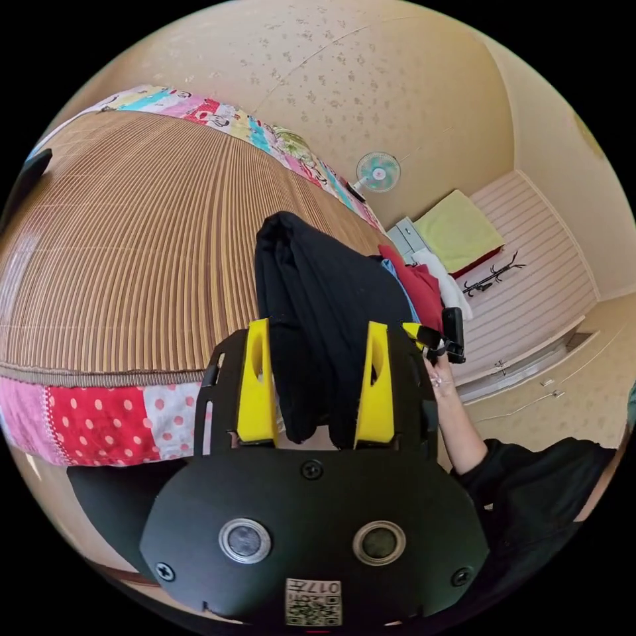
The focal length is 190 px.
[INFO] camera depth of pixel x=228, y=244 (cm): 27
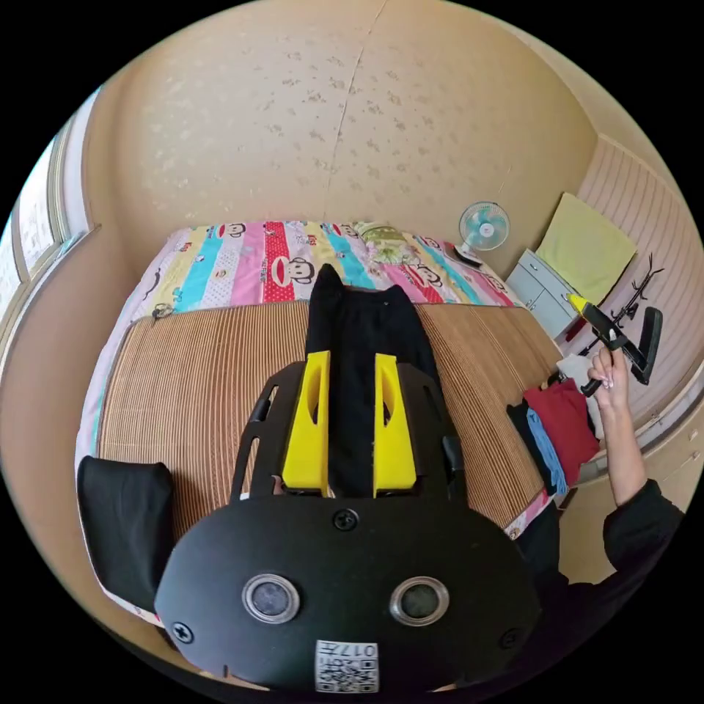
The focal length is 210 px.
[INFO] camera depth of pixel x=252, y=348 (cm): 53
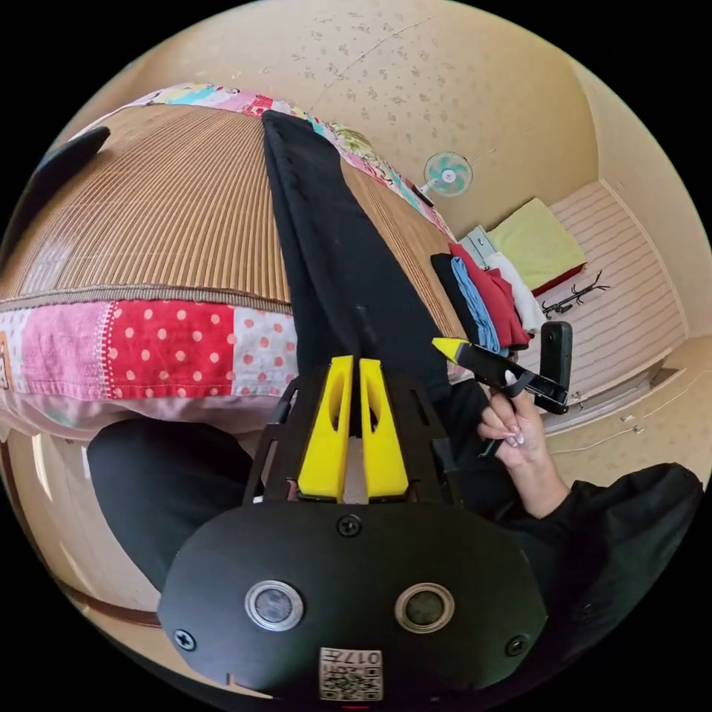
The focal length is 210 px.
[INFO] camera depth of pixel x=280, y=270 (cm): 23
